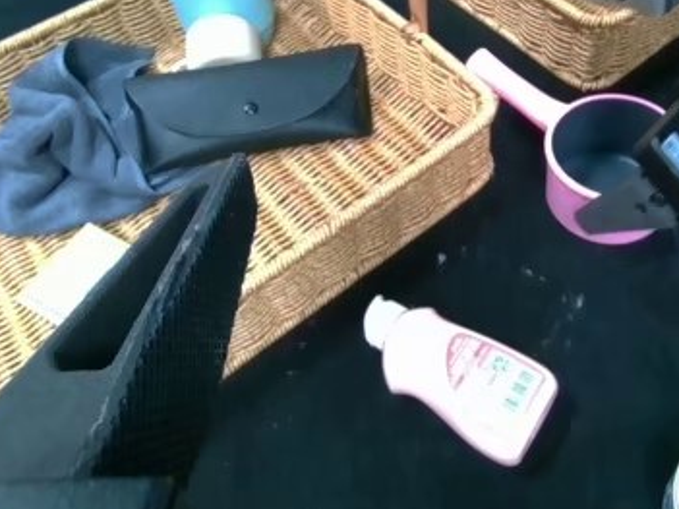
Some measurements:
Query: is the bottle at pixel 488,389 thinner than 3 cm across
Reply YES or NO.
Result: NO.
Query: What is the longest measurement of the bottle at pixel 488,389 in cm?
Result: 11.0 cm.
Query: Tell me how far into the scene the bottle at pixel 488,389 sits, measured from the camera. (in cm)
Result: 32.5 cm.
